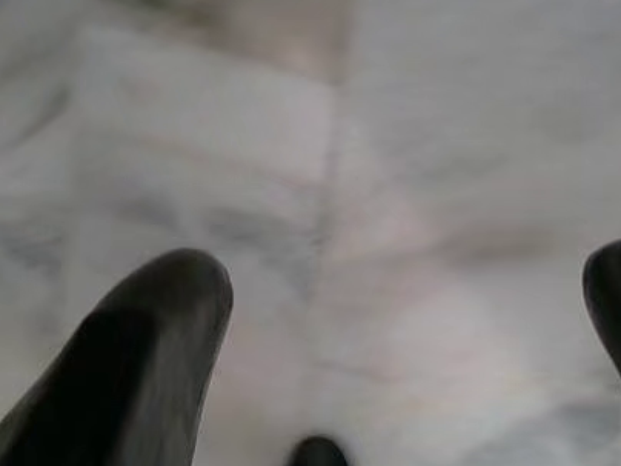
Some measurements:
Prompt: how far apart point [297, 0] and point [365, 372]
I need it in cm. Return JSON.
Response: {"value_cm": 42.8}

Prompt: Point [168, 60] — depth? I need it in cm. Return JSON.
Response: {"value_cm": 73.9}

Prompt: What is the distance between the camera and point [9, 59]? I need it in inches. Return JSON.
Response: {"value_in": 30.1}

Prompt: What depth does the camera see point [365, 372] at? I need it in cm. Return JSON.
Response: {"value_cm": 62.4}

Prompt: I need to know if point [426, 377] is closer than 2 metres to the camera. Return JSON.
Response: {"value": true}

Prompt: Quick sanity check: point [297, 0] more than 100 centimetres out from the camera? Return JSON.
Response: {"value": false}

